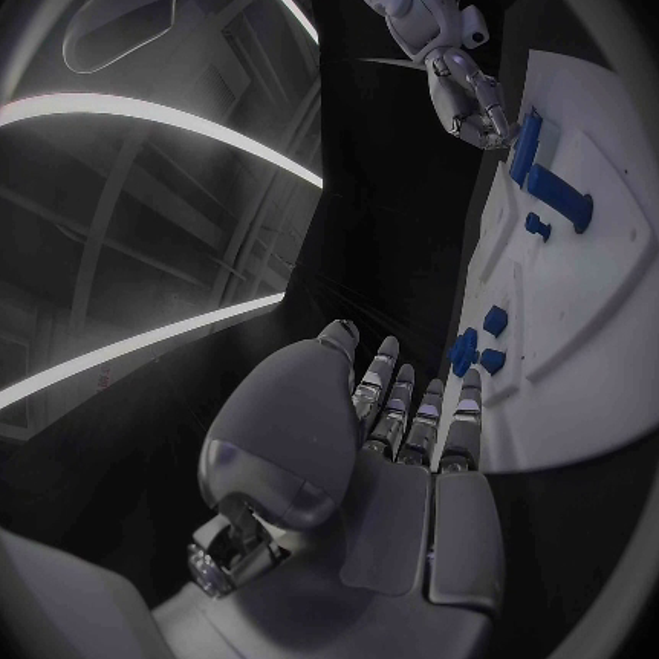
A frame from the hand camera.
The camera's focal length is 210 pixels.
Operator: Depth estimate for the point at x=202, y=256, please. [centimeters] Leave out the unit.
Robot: 205
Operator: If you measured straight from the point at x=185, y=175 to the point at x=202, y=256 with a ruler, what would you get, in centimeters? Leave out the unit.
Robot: 76
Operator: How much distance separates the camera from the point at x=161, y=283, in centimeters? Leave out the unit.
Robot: 176
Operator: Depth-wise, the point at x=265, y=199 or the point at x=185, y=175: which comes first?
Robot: point at x=185, y=175
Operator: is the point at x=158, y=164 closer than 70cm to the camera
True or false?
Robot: false
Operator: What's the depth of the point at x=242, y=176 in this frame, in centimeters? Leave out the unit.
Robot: 203
